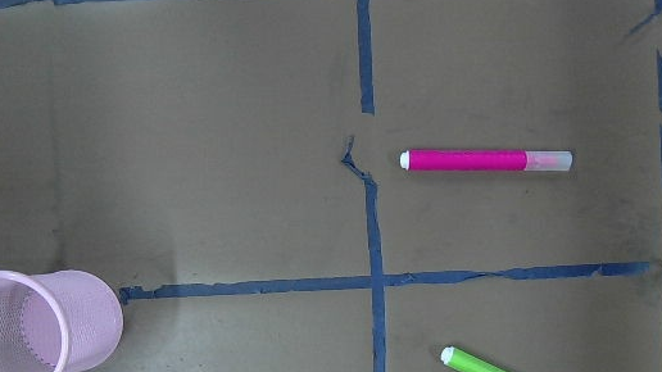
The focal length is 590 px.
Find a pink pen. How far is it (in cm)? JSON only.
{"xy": [485, 160], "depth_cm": 46.6}
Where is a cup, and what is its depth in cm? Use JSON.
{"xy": [31, 335], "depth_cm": 46.7}
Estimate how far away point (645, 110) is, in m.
0.475
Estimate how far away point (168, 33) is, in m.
0.473
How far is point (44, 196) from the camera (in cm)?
47.7
